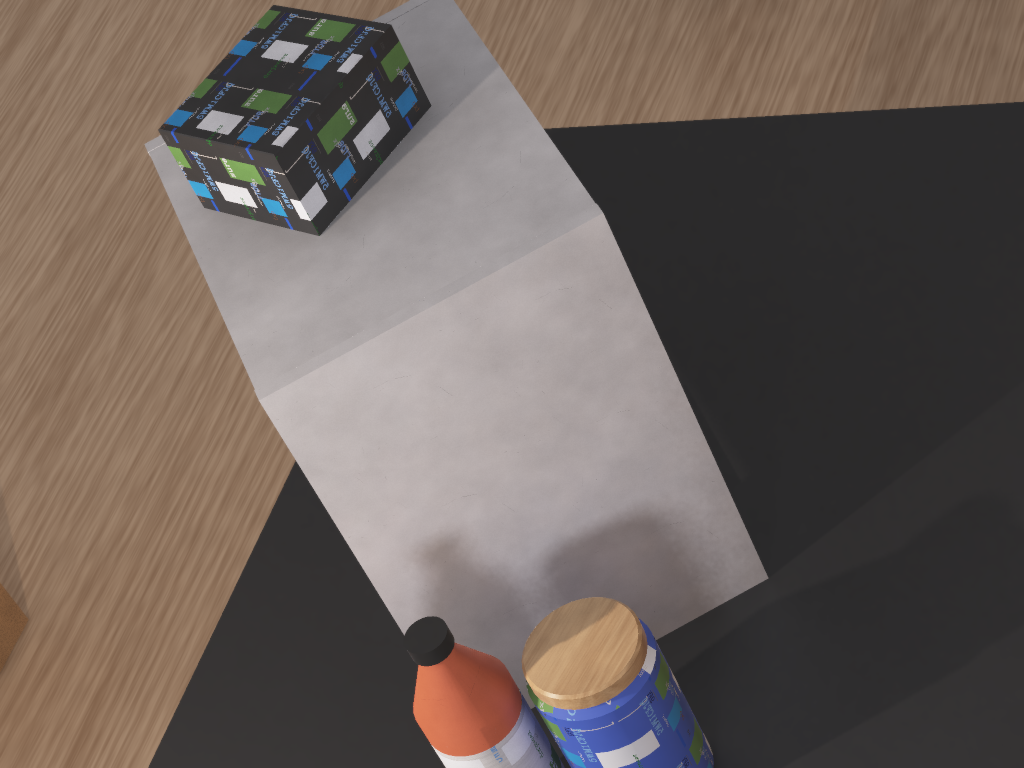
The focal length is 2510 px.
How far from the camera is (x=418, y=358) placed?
62.45 inches

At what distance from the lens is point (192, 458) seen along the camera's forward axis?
311.6cm

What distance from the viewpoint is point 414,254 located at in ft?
5.279

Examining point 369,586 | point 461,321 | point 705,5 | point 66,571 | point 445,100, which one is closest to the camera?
point 461,321

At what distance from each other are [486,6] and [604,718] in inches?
83.04

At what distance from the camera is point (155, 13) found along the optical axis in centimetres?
388.3

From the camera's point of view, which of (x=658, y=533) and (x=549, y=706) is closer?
(x=549, y=706)

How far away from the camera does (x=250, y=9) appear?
379.2 centimetres

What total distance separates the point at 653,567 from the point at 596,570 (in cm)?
4.4

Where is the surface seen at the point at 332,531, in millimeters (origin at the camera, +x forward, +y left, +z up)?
(2007, 143, -118)

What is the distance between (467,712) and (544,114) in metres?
1.832

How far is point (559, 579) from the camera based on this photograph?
1739mm

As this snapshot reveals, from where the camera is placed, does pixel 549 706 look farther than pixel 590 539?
No

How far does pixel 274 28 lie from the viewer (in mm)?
1713

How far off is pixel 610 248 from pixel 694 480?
217 millimetres

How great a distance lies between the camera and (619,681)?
5.231 feet

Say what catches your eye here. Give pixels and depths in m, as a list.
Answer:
- box [296,118]: 1.629 m
- jar [610,690]: 1.594 m

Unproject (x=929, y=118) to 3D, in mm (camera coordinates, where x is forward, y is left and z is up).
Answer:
(2094, -348, 221)
